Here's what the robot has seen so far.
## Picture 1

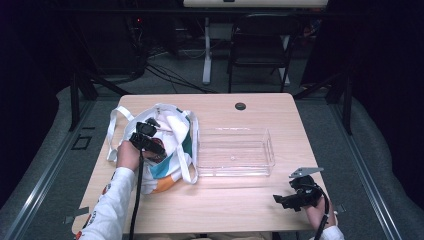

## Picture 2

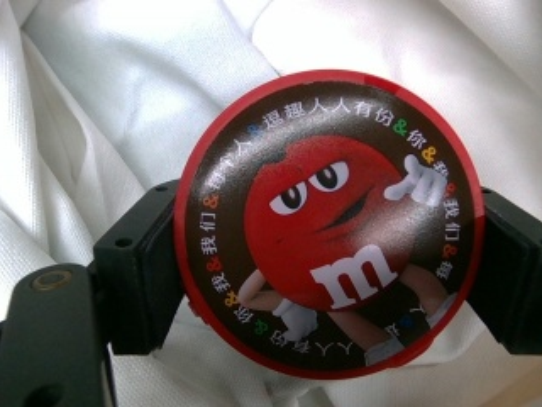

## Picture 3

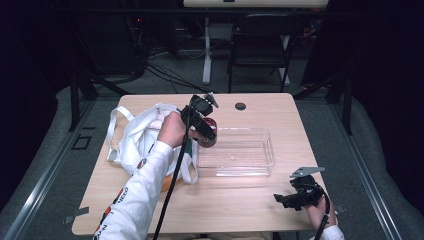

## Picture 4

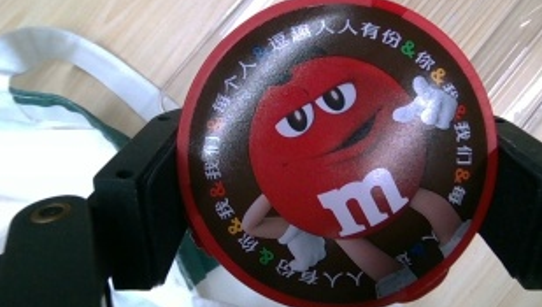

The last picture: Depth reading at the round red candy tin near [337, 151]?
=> About 7.7 centimeters.
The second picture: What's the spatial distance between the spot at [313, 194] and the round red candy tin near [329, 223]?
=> Straight line: 0.7 centimeters.
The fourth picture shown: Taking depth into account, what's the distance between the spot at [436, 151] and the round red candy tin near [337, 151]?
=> Estimated: 2.0 centimeters.
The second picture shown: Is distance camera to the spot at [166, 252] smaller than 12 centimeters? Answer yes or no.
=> Yes.
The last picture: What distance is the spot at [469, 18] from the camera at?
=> Depth: 26.3 centimeters.
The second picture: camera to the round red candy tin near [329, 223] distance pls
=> That's 7.3 centimeters.
